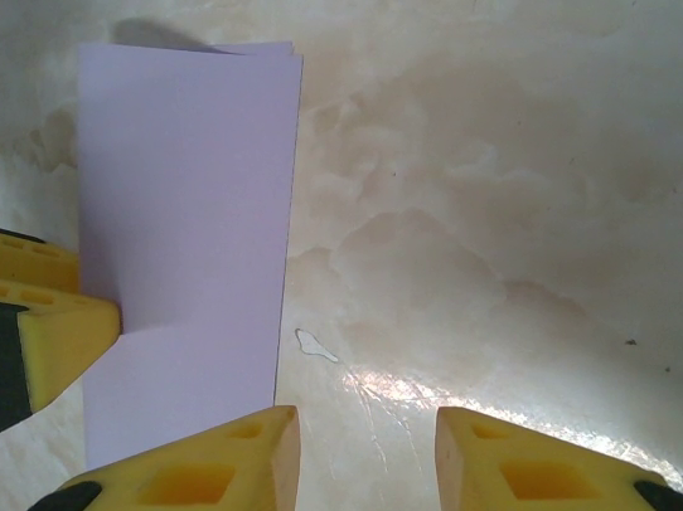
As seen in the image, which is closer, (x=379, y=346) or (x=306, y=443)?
(x=379, y=346)

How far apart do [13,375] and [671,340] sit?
0.589 ft

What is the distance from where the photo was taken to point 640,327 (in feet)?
0.329

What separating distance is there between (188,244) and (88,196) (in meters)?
0.061

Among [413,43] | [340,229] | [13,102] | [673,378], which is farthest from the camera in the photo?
[13,102]

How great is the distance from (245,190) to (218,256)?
0.99 inches

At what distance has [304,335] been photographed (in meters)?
0.155

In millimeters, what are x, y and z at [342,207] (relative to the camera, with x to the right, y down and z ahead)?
(0, -14, 140)

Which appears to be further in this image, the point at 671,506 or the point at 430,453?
the point at 430,453

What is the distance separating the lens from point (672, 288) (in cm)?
9.6

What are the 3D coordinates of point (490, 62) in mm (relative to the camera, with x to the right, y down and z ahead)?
(34, -44, 111)

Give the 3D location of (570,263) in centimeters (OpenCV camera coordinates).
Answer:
(5.1, 0.2, 10.7)

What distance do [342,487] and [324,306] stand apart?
0.188ft

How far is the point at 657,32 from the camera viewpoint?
0.300 feet

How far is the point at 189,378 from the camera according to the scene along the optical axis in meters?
0.184

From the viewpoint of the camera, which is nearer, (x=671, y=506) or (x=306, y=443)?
(x=671, y=506)

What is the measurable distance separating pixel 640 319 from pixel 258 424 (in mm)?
79

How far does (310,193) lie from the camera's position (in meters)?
0.146

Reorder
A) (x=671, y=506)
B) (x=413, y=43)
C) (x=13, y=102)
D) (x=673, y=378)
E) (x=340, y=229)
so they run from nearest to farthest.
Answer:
(x=671, y=506) → (x=673, y=378) → (x=413, y=43) → (x=340, y=229) → (x=13, y=102)

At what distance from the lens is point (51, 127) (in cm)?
22.7

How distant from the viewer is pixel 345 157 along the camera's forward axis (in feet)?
0.450

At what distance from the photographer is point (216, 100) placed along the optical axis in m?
0.160
